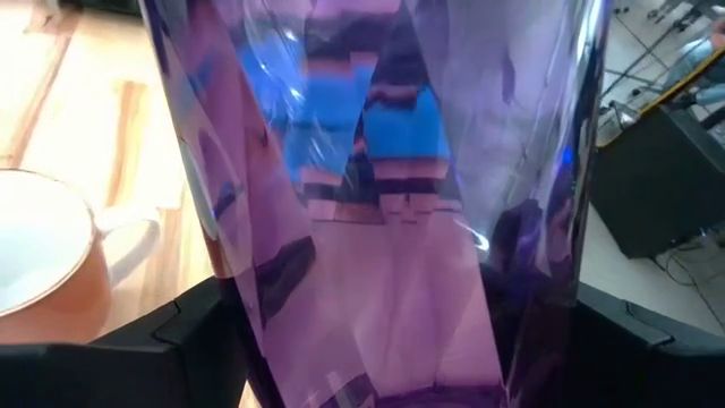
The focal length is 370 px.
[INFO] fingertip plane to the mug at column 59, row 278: 7 cm
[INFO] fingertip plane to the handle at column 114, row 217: 12 cm
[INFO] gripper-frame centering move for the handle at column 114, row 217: 17 cm left; 3 cm down
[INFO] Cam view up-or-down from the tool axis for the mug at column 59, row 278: down
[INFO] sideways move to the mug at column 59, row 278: 17 cm left
